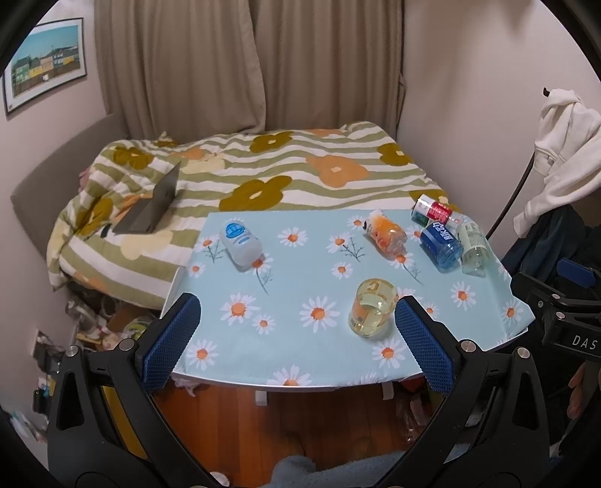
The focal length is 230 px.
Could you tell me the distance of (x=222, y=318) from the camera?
35.2 centimetres

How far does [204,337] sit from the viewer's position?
0.323 metres

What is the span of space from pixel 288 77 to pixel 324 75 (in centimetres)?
24.7

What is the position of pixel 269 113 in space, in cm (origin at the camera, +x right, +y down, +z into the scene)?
(-20.6, -80.8, 145.8)

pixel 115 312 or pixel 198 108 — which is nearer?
pixel 115 312

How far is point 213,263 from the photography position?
1.445ft

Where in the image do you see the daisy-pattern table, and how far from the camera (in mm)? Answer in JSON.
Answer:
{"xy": [301, 285], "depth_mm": 403}

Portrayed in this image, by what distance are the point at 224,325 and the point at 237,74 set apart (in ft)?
4.870

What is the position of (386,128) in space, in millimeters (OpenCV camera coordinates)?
(657, -762, 1536)

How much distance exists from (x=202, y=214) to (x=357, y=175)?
0.697 meters

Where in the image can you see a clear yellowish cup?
[372,309]

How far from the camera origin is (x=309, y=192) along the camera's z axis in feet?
2.926

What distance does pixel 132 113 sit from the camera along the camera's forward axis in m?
1.261

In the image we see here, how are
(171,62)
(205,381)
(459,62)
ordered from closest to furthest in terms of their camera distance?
(205,381) < (459,62) < (171,62)

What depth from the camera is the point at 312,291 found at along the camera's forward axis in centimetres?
39.4

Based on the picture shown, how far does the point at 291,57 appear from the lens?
1.219m

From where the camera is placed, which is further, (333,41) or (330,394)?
(333,41)

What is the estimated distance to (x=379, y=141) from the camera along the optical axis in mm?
1276

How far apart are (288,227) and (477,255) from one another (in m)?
0.425
